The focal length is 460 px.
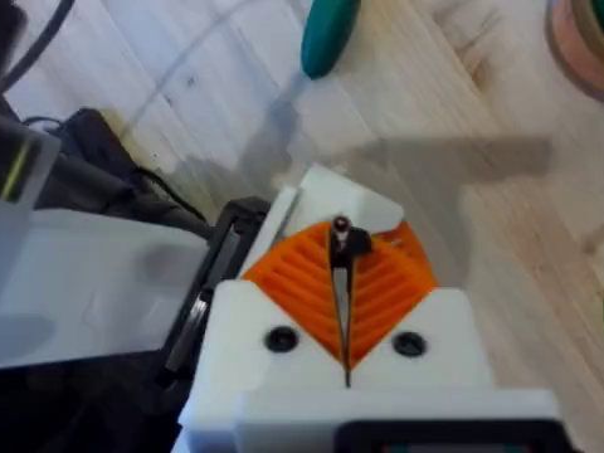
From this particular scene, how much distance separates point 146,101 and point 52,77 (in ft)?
0.306

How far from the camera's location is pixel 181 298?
22.2 cm

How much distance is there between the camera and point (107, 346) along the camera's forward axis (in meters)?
0.195

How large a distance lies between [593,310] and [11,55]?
0.423 meters

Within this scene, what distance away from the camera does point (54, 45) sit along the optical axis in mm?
432

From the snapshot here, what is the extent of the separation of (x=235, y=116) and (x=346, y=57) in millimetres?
109

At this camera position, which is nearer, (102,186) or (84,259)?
(84,259)

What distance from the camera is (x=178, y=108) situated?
0.418 meters

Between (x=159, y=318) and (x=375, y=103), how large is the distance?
0.257 metres

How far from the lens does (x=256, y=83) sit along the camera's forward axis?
1.316ft

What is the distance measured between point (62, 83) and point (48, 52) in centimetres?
3.0

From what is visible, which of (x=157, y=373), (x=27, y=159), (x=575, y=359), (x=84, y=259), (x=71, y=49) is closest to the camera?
(x=27, y=159)

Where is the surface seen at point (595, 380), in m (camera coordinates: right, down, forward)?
(0.254, 0.134, 0.382)

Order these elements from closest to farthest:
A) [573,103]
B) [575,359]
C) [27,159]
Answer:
[27,159] < [573,103] < [575,359]

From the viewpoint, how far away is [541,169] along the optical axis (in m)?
0.365

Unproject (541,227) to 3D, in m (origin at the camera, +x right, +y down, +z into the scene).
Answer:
(0.201, 0.001, 0.372)

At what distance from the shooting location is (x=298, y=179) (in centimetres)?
40.6

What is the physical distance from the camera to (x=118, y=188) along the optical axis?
9.72 inches

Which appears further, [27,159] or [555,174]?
[555,174]

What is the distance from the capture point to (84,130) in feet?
1.401

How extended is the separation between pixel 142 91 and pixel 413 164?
249 millimetres

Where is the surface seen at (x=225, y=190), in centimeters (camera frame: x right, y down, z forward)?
(-6.8, -3.2, 42.0)

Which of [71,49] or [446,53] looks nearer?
[446,53]
